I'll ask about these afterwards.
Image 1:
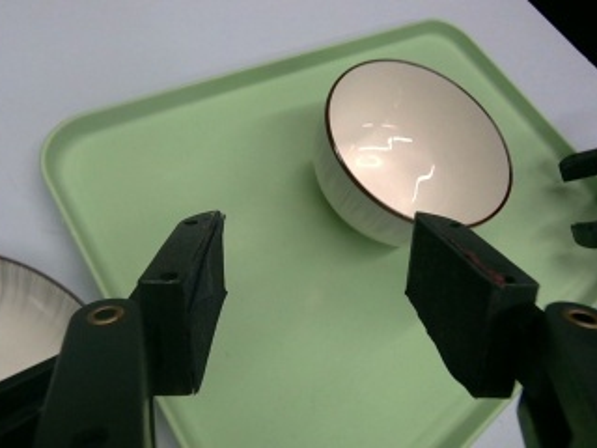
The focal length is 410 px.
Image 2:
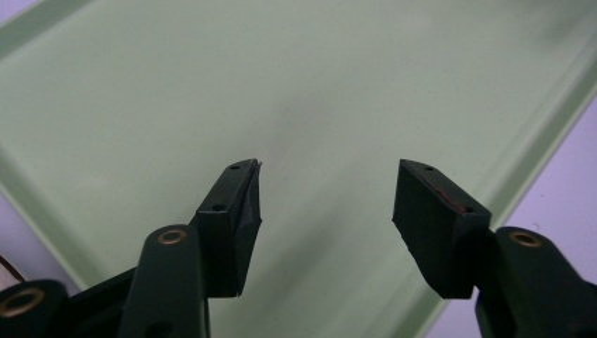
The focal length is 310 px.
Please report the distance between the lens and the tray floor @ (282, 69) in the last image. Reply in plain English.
Approximately 232 mm.
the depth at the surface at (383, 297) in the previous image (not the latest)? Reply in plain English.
Close to 301 mm.
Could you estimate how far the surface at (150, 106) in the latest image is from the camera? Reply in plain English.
That's 212 mm.
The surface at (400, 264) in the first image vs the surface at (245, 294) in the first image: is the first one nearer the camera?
No
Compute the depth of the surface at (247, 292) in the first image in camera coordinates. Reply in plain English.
Roughly 271 mm.
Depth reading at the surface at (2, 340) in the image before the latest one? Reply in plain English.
It's roughly 199 mm from the lens.
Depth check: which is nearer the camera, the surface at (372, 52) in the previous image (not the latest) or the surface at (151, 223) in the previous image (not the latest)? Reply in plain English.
Should be the surface at (151, 223) in the previous image (not the latest).
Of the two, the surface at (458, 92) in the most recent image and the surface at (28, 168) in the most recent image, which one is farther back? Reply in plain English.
I'd go with the surface at (458, 92) in the most recent image.
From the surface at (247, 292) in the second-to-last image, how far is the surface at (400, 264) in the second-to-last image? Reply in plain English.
Straight line: 122 mm.
